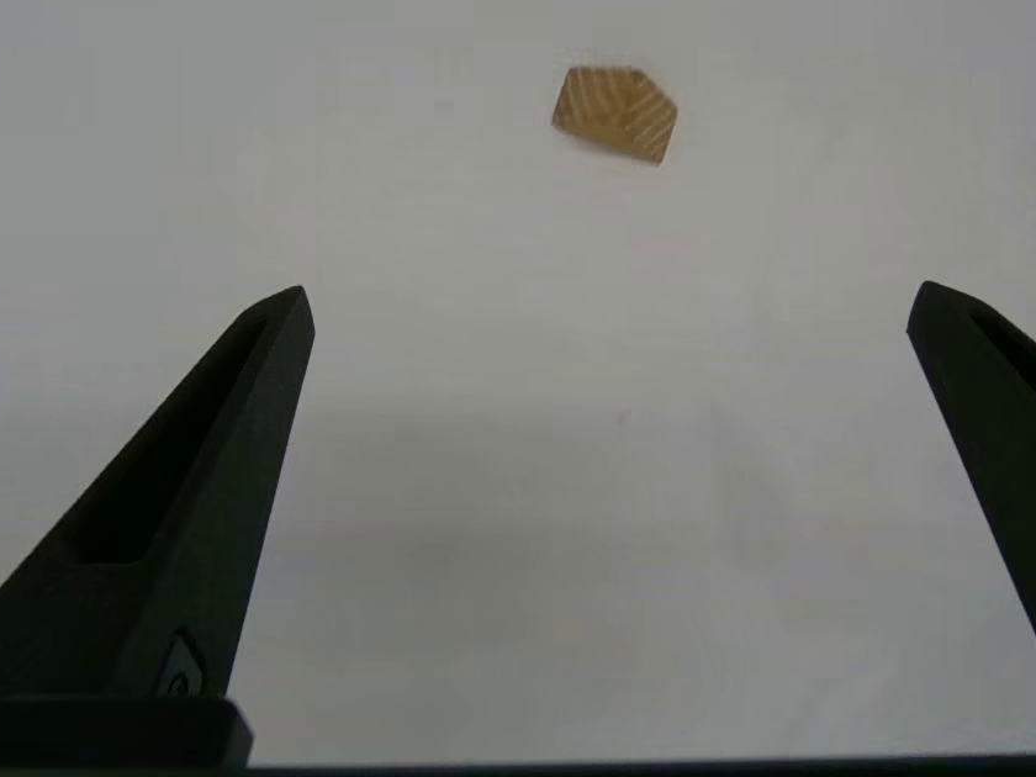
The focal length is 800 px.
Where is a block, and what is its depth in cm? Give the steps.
Position in the image: (616, 109)
Edge pixels: (563, 87), (673, 126)
Size in the image = sqrt((673 - 563)^2 + (126 - 87)^2) = 117 px
Physical size ≈ 4.7 cm
Distance from the camera = focal length * physical size / size in the image = 800 * 4.7 / 117 = 32.1 cm
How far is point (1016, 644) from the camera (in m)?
0.360
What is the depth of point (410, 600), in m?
0.312
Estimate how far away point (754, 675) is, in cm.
33.8
